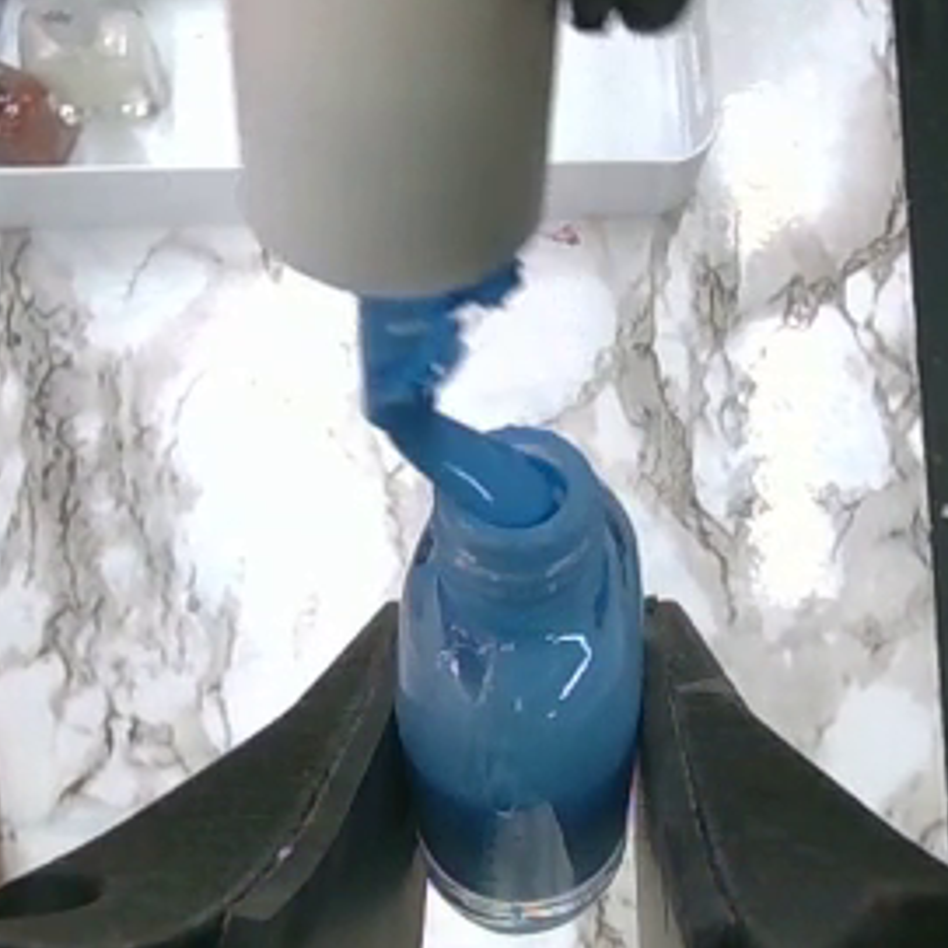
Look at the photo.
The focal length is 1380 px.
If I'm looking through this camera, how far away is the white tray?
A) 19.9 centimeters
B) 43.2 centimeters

B) 43.2 centimeters

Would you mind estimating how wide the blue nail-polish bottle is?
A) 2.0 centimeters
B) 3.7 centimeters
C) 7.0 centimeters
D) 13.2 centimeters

A) 2.0 centimeters

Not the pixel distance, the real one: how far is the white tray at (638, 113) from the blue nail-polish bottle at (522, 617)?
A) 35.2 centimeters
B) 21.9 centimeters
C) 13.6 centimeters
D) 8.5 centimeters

A) 35.2 centimeters

